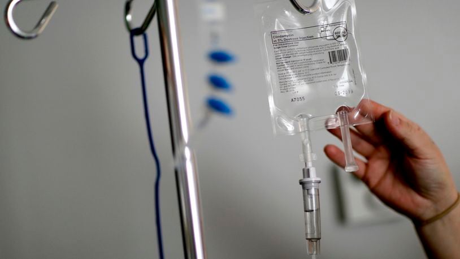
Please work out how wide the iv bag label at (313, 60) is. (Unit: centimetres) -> about 7.1 cm
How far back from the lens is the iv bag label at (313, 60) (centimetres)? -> about 59.1 cm
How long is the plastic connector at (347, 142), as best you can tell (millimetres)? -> about 57 mm
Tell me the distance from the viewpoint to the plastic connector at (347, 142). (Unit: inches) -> about 23.1 in
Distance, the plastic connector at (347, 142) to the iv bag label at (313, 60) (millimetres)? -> about 82 mm
